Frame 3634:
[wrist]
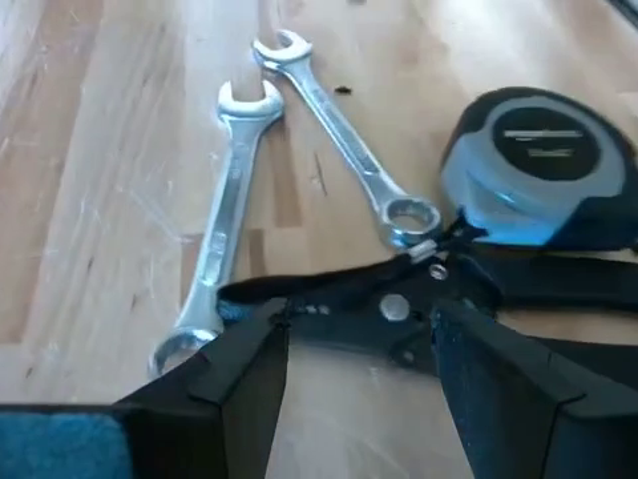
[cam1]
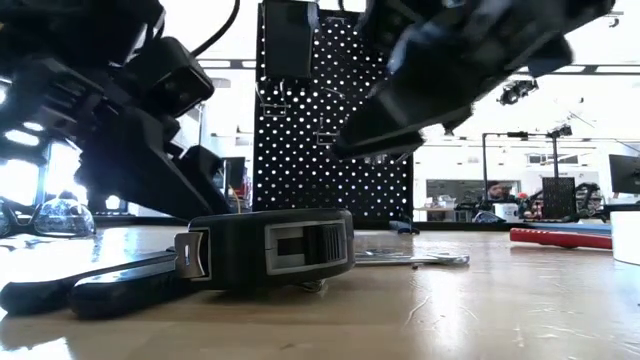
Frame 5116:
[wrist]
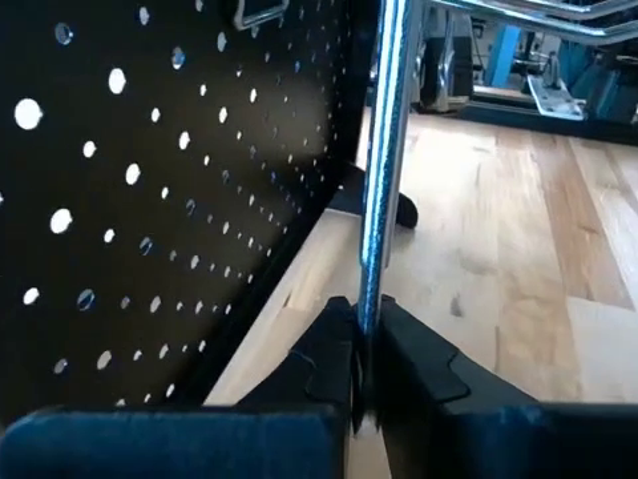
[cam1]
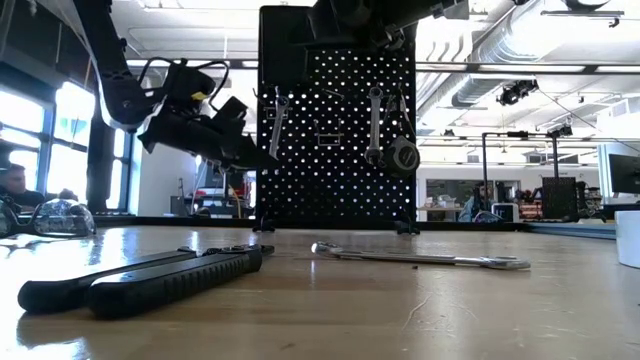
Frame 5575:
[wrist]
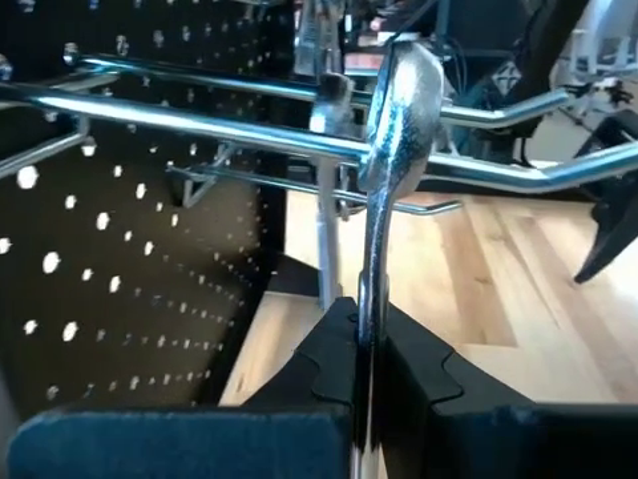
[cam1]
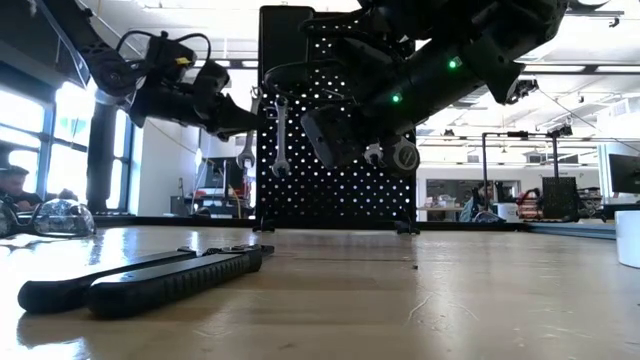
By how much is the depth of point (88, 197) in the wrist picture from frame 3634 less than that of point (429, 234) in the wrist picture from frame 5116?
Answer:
18.8 cm.
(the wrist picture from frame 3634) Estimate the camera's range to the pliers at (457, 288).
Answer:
13.5 cm.
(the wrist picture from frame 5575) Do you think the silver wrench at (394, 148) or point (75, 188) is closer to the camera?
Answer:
The silver wrench at (394, 148).
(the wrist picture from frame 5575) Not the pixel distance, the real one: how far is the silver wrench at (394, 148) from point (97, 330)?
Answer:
12.4 cm.
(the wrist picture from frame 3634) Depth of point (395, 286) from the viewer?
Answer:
13.3 cm.
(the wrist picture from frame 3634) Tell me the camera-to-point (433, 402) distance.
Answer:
12.3 cm.
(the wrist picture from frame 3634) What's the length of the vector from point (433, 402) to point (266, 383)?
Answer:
6.5 cm.
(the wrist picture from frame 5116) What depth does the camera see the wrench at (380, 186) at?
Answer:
7.7 cm.
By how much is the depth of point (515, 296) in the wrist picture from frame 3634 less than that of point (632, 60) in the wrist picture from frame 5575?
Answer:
361.3 cm.
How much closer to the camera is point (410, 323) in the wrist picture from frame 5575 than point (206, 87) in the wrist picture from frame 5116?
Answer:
5.5 cm.
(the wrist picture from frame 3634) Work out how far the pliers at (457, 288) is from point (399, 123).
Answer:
9.1 cm.
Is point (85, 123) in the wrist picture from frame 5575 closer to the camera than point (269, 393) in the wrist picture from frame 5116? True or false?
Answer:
False.
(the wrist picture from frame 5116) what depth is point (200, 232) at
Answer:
16.6 cm.
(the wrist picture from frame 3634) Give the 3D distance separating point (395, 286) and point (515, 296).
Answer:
3.9 cm.
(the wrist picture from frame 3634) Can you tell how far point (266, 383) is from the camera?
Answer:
8.0 cm.
